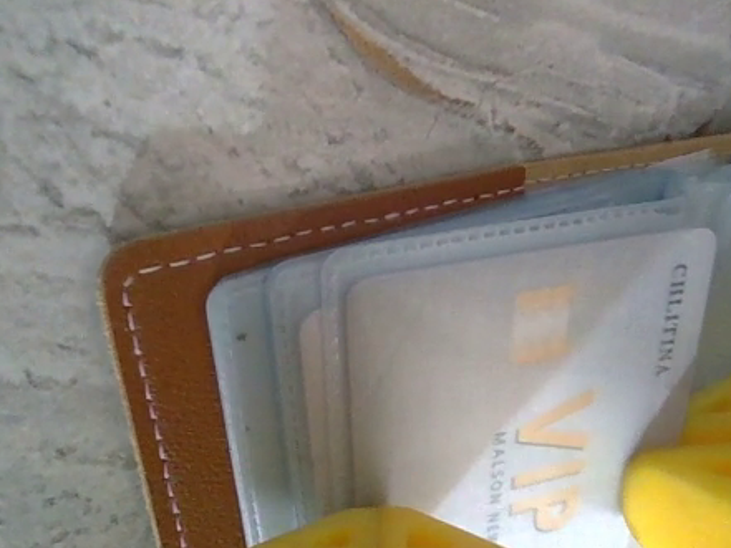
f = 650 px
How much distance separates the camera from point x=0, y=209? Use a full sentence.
Relative to the camera, point x=0, y=209 sits at a depth of 64 millimetres.
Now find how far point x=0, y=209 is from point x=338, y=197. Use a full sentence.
The estimated distance from point x=0, y=209 to point x=338, y=197 is 37 millimetres.
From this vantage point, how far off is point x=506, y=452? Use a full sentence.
The camera sees point x=506, y=452 at a depth of 96 millimetres.
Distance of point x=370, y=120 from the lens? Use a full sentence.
Along the camera's viewing axis, point x=370, y=120 is 80 millimetres out.
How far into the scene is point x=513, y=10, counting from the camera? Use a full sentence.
From the lens, point x=513, y=10 is about 84 millimetres away.
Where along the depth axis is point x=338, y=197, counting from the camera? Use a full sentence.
From the lens, point x=338, y=197 is about 81 millimetres away.
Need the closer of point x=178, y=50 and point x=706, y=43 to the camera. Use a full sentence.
Between point x=178, y=50 and point x=706, y=43, the one that comes first in depth is point x=178, y=50.
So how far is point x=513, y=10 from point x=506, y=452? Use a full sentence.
From point x=513, y=10 to point x=506, y=452 it is 61 millimetres.
